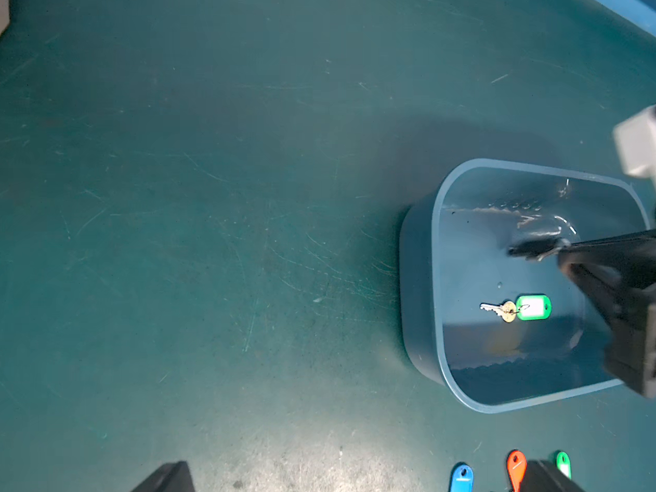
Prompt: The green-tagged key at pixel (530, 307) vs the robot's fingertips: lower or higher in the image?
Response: higher

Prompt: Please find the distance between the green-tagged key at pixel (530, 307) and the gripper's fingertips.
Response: 29.2 centimetres

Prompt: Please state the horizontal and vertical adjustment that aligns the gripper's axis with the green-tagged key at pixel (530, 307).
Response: right 16.6 centimetres, down 10.1 centimetres

